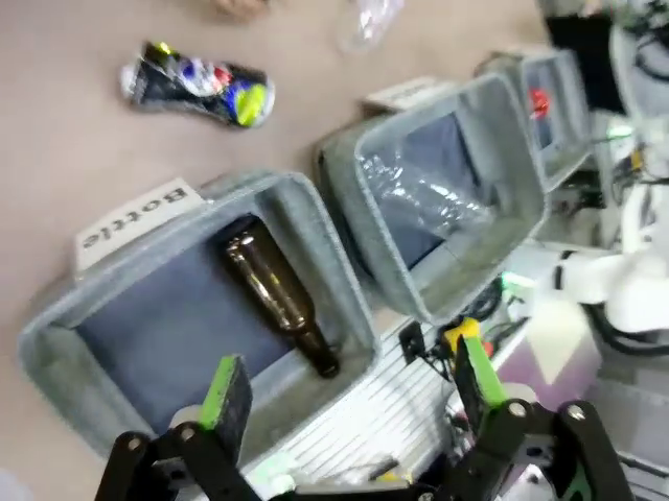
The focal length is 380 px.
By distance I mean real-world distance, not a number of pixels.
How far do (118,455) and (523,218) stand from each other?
566mm

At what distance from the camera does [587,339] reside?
40.56 inches

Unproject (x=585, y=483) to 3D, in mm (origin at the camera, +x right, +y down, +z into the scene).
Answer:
(60, 54, 64)

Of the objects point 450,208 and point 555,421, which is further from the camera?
point 450,208

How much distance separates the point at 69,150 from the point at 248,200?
0.178 meters

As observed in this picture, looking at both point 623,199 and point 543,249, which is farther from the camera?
point 623,199

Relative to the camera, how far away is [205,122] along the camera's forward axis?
330 mm

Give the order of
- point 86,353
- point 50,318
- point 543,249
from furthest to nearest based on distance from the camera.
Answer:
point 543,249 > point 86,353 > point 50,318

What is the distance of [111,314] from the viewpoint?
298 mm

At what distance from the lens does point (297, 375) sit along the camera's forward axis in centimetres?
41.0

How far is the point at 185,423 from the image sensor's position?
0.319 feet

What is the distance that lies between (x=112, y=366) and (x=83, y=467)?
0.430 ft

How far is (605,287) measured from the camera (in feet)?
2.196

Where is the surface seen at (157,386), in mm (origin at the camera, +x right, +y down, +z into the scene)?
(-174, 128, 330)

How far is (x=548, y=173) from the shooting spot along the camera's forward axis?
2.062 ft

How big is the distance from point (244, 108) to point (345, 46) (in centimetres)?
17.8

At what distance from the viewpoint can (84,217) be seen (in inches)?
10.99

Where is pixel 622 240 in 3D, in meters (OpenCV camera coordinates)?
(1.441, -0.078, 1.513)

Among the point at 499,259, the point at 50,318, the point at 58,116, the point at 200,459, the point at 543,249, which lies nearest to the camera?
the point at 200,459

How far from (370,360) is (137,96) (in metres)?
0.330

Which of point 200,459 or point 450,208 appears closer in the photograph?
point 200,459

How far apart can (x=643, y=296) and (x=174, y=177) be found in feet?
2.638

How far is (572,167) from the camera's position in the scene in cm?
60.6
